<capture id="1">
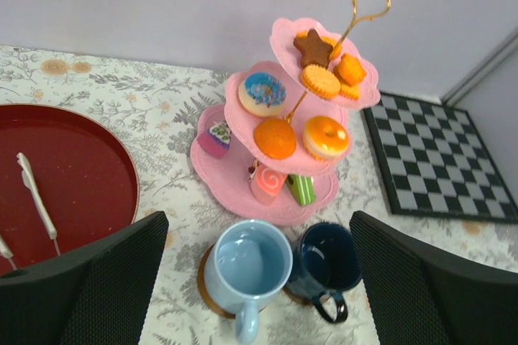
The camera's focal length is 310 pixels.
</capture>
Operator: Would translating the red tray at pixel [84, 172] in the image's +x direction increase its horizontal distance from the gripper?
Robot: No.
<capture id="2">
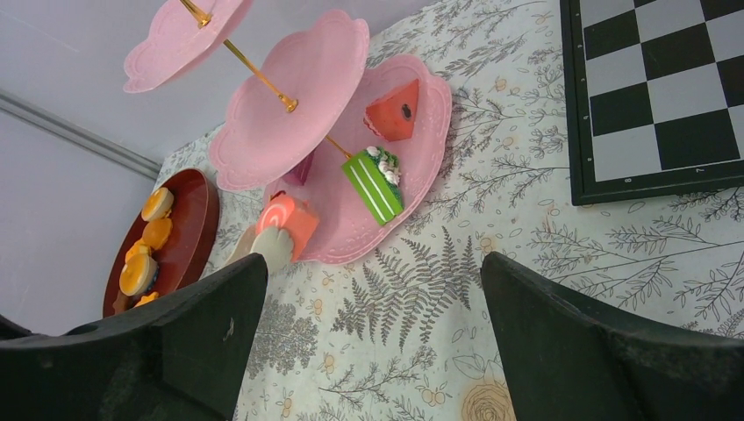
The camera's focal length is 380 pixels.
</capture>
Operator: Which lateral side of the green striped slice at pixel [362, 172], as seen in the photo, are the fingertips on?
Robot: Right.
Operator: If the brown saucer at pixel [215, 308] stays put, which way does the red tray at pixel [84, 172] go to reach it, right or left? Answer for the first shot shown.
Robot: Right.
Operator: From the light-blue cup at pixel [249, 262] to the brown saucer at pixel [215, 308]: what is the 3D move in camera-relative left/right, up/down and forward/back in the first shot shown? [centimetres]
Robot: Left by 4.1 cm; down by 4.9 cm; back by 3.6 cm.
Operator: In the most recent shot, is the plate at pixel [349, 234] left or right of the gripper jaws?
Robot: Left.
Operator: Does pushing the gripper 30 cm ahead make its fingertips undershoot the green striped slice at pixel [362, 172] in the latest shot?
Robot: No.
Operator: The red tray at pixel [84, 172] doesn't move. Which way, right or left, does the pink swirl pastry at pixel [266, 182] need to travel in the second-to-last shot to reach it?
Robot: Left.
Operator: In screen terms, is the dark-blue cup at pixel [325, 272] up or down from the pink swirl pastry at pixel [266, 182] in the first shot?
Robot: Down.
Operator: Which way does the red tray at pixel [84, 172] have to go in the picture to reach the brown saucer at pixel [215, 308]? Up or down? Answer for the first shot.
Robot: Down.
